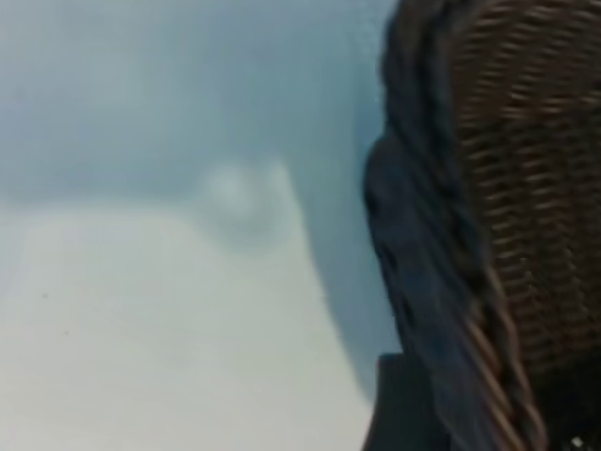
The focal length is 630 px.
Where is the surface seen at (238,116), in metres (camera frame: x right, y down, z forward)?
(-0.023, -0.041, 0.235)

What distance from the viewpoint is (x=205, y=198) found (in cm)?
23.2

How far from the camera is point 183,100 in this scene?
0.751 feet

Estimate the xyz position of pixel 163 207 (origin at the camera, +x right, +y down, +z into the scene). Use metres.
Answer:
(-0.049, -0.007, 0.228)

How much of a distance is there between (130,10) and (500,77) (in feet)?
0.462

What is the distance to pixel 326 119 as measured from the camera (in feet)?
0.800

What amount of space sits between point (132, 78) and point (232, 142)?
0.138ft

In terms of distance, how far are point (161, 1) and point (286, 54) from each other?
49 millimetres

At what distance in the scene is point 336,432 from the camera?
248mm

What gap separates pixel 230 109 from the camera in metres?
0.234

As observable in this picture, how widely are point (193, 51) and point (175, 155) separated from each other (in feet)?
0.128

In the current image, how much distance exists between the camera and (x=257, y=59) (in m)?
0.236

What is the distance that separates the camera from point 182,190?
23.0cm

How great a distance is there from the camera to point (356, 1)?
0.809 feet

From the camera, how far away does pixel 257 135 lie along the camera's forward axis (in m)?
0.237

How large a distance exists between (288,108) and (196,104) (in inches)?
1.39

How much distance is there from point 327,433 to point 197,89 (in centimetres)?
13.8

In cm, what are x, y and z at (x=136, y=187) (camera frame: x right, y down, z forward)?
(-5.8, -1.4, 22.5)
